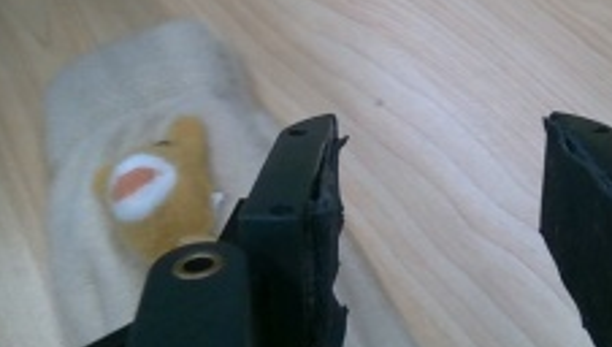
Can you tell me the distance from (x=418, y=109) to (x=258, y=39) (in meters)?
0.089

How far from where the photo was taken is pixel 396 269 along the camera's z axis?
0.734ft

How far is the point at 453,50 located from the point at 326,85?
63 millimetres

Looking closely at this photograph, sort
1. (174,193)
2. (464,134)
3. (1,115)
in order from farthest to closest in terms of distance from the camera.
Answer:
(1,115)
(464,134)
(174,193)

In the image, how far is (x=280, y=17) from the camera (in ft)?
0.971

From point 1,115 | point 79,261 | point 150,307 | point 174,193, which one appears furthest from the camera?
point 1,115

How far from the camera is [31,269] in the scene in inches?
9.89

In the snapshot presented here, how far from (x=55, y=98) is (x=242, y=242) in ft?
0.646

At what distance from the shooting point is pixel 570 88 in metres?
0.248

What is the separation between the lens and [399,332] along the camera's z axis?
0.209 metres

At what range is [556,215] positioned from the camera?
9.1 cm

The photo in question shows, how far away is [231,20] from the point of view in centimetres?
29.9

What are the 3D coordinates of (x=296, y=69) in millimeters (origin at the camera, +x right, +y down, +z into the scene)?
(-4, -49, 278)

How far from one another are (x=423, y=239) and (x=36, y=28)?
0.746ft

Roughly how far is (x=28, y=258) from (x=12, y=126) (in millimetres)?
70

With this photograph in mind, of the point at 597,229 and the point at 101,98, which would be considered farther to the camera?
the point at 101,98

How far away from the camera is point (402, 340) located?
207 millimetres

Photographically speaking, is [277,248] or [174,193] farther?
[174,193]

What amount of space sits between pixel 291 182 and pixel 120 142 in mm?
153

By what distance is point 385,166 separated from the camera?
245 millimetres

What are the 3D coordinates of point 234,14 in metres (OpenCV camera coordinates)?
(-0.036, -0.081, 0.301)

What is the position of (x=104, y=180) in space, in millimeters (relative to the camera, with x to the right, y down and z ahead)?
(-66, 2, 208)

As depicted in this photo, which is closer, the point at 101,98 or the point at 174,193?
the point at 174,193
